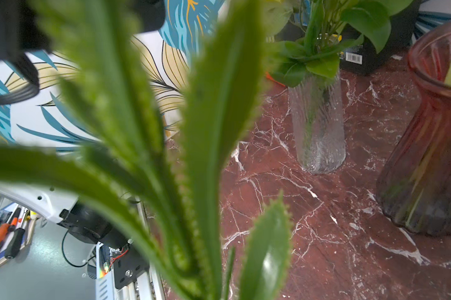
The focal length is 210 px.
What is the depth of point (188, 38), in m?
0.606
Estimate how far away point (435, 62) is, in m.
0.182
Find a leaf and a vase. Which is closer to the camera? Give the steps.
Leaf: pixel (270, 248), depth: about 5.9 cm
Vase: pixel (315, 97), depth: about 28.5 cm
Comparison: 5.9 < 28.5
Answer: leaf
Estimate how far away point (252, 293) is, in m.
0.059
